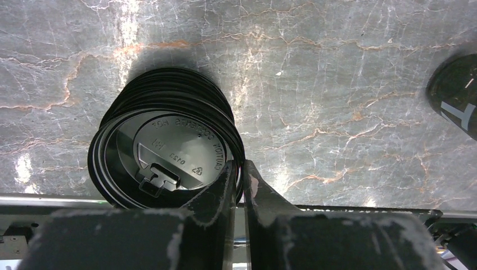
> What distance lies between the top lid @ column 177, row 152 and the tips of the gripper? I need it in cm.
4.3 cm
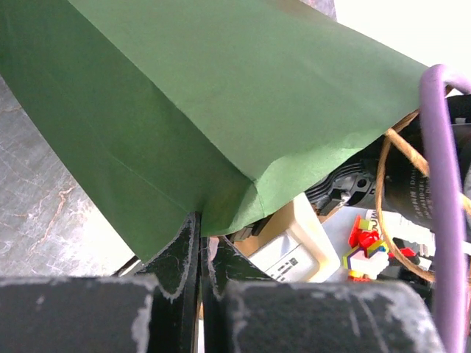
> What distance lies between the green paper bag @ column 182, row 109 and the tips of the gripper? I need it in cm.
5.1 cm
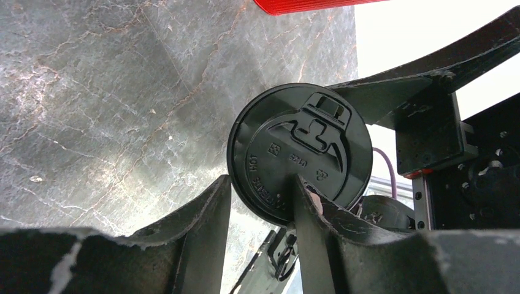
> What distance lies between the round black lid and the tips of the gripper? I need it in cm.
2.9 cm
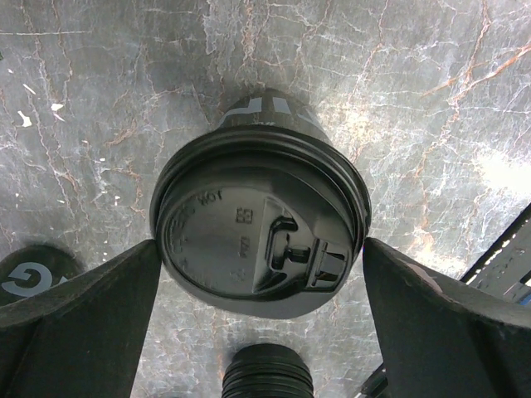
> What distance lies between the lidded black cup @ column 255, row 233 and the tips of the gripper? I need it in cm.
1.3 cm
